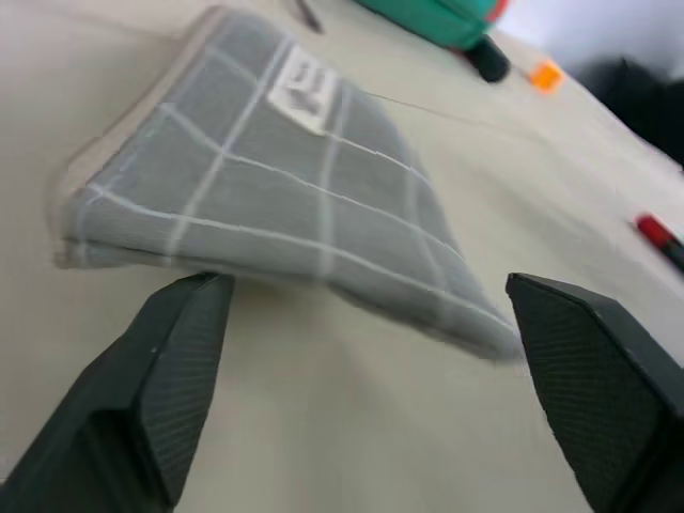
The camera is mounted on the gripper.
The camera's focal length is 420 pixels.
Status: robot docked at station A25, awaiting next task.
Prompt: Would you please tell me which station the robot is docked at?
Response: Station A25.

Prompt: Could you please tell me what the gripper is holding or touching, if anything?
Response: The gripper's fingers are open on either side of a grey checked cloth, and they don't appear to be gripping it.

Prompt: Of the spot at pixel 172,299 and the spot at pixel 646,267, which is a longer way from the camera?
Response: The spot at pixel 646,267.

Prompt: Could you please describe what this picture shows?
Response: A folded grey checked cloth with a white label lies between two black gripper fingers above a pale tabletop, with a few other items in the background, including a green object and a red and black pen-like object.

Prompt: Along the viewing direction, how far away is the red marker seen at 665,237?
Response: 389 millimeters.

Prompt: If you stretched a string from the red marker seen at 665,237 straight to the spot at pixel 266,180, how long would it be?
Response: 427 millimeters.

